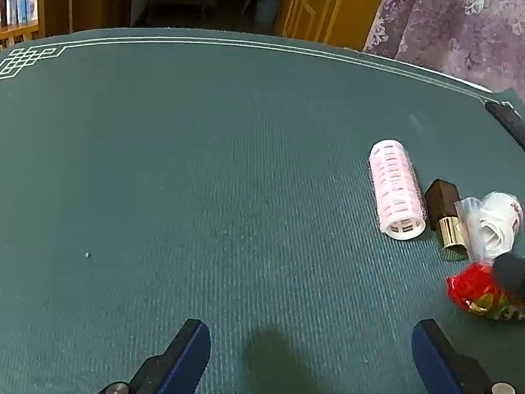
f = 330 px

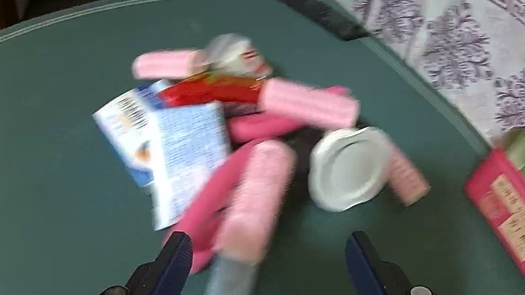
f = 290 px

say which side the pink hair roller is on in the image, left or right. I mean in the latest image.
left
